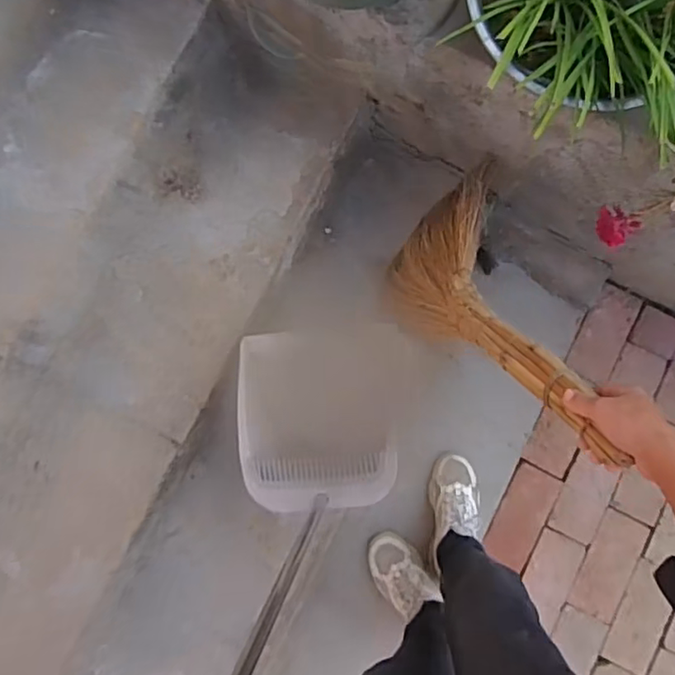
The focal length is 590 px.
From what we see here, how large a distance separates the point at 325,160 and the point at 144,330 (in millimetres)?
447

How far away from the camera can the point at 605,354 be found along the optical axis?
1339mm

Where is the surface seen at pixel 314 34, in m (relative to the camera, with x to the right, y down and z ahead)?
(-0.036, -0.514, 0.968)

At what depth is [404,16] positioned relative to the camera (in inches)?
32.98

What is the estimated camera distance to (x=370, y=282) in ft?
4.02

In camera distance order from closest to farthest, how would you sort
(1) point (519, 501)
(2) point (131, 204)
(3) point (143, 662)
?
(2) point (131, 204)
(3) point (143, 662)
(1) point (519, 501)

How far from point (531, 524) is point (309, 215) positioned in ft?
2.74

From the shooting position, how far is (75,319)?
1.10 metres

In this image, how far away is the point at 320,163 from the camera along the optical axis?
109.4 cm

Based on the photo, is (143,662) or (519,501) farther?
(519,501)

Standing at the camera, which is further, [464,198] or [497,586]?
[464,198]

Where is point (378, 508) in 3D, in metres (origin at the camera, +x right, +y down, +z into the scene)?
(0.095, 0.354, 1.287)

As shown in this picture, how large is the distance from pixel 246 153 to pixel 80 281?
1.197 feet

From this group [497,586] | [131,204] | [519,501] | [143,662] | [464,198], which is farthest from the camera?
[519,501]

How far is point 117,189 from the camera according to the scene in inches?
41.60

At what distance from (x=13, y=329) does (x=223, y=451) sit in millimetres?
420

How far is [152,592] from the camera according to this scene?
1196mm

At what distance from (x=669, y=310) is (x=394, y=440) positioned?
0.71 meters

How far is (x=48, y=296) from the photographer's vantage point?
3.558 ft

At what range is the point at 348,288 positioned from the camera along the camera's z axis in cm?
121.7

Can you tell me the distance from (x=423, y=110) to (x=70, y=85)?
0.62 m

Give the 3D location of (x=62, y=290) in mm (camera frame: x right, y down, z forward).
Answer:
(-462, -87, 1087)

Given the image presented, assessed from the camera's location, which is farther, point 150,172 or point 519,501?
point 519,501
